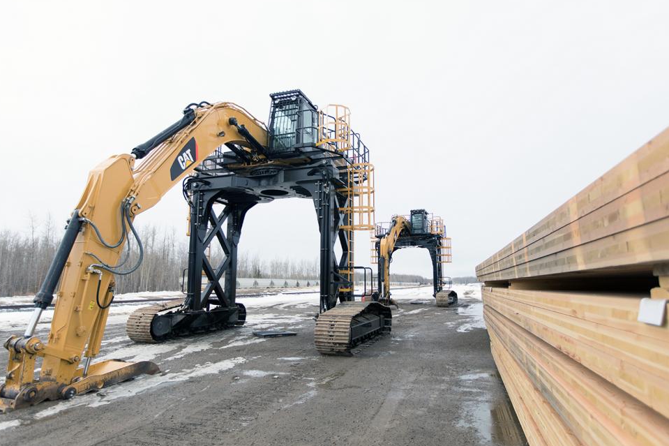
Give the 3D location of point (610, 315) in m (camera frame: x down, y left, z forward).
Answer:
(0.40, -1.19, 1.73)

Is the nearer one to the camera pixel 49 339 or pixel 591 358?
pixel 591 358

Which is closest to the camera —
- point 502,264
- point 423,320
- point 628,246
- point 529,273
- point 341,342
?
point 628,246

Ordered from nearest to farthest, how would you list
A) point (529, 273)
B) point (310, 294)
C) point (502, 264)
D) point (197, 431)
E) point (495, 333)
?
point (529, 273) < point (197, 431) < point (502, 264) < point (495, 333) < point (310, 294)

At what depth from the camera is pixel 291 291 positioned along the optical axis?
4532 centimetres

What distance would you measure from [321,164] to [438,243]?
74.7 feet

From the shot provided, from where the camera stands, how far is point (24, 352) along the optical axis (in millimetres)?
5016

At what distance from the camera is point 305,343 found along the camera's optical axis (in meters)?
10.1

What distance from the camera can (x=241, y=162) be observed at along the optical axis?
39.8 feet

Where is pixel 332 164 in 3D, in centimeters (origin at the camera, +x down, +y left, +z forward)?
(-168, 6, 1154)

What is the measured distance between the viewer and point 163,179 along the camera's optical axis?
7500 mm

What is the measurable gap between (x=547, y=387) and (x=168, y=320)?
9.45m

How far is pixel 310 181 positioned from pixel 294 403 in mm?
7131

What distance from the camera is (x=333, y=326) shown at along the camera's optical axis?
8598 millimetres

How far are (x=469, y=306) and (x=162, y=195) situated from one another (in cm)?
2088

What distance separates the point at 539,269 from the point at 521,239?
894mm

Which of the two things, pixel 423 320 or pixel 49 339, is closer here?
pixel 49 339

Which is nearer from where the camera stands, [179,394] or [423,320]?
[179,394]

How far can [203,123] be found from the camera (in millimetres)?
8930

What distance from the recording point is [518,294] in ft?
13.6

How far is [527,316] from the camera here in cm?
362

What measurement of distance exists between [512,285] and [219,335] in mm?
8611

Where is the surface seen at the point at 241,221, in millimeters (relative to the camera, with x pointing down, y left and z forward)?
(-52, 3207, 13834)
